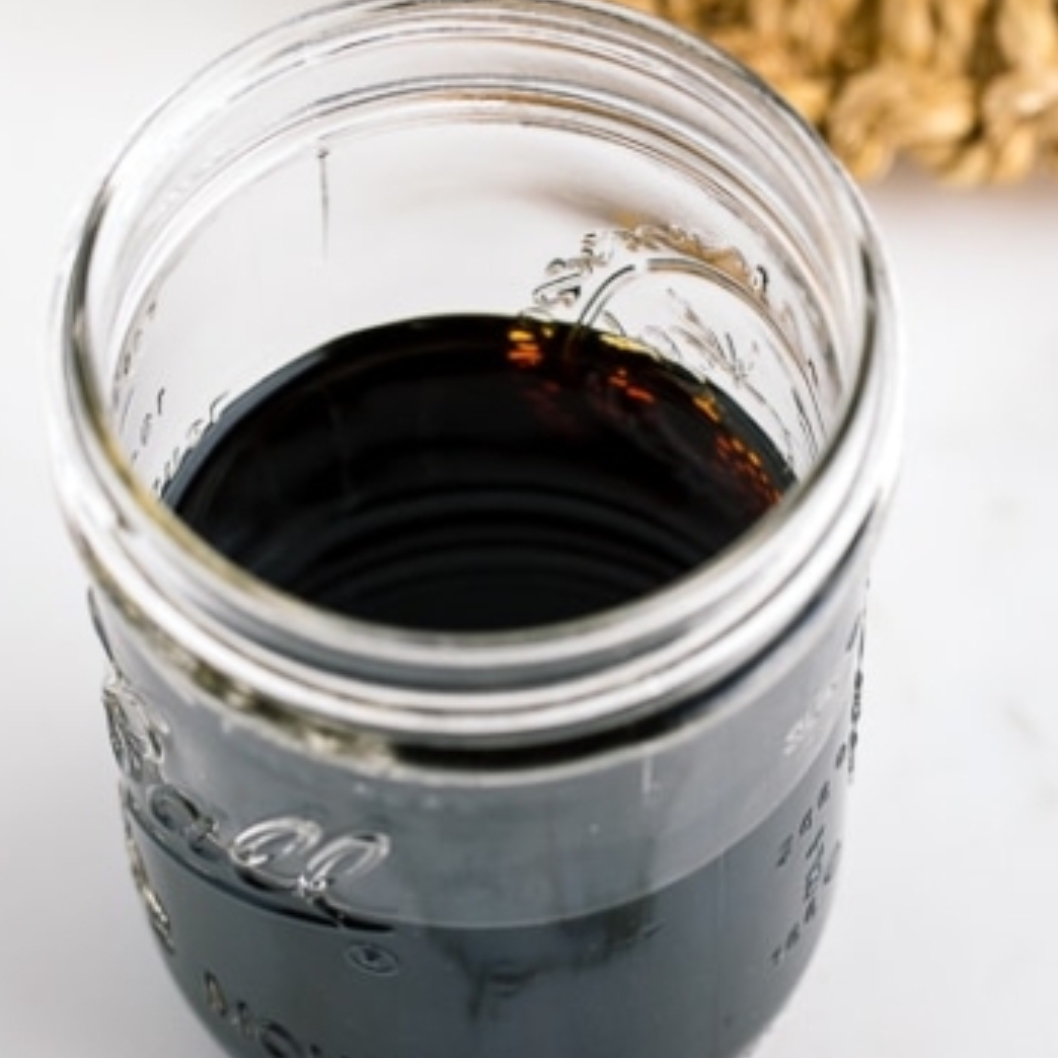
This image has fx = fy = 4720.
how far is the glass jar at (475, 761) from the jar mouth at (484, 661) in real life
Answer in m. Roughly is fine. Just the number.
0.02
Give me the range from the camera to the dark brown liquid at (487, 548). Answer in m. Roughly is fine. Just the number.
0.54
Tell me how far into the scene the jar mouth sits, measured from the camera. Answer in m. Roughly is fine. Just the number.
0.47
